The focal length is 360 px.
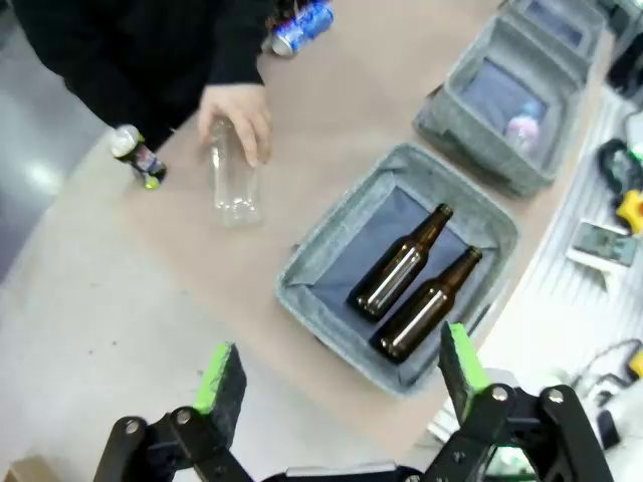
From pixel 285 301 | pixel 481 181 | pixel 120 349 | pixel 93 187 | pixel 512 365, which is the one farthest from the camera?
pixel 93 187

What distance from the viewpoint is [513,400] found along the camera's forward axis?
9.2 cm

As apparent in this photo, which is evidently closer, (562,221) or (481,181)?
(481,181)

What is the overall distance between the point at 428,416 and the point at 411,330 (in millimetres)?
139

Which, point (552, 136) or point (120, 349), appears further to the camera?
point (120, 349)

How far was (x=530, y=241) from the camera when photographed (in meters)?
0.52

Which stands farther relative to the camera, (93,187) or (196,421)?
(93,187)

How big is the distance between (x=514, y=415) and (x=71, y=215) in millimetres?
1870

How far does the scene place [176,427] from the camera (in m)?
0.09

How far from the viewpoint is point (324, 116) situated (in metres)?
0.58

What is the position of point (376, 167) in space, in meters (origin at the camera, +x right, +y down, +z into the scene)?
(0.071, -0.107, 0.475)

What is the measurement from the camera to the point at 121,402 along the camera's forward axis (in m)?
1.27

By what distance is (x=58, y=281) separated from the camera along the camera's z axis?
4.547 feet

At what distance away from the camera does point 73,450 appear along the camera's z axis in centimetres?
120.6

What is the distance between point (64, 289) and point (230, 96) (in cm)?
146.5

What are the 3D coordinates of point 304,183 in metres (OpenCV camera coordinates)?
(-0.027, -0.097, 0.547)

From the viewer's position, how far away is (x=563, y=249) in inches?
25.96

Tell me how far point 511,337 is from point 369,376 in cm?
37.8

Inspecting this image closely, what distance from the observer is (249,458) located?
1.22 meters

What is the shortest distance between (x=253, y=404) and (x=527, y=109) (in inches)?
50.24

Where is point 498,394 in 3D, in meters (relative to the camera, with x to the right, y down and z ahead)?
(0.052, 0.044, 0.094)

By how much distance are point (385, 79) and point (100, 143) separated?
155.9 cm

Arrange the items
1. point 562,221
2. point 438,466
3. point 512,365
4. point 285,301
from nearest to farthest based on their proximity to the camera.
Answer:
point 438,466 < point 285,301 < point 512,365 < point 562,221
